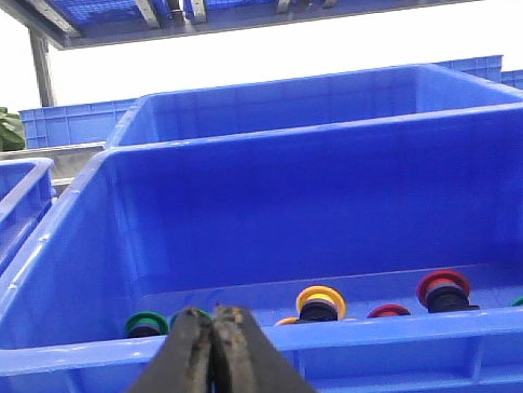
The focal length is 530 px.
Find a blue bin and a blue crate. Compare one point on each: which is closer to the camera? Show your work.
Blue bin: at (356, 207), depth ≈ 51.8 cm
Blue crate: at (421, 89), depth ≈ 76.5 cm
Comparison: 51.8 < 76.5
Closer: blue bin
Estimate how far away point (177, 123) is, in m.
0.82
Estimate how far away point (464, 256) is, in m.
0.54
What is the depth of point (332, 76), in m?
0.79
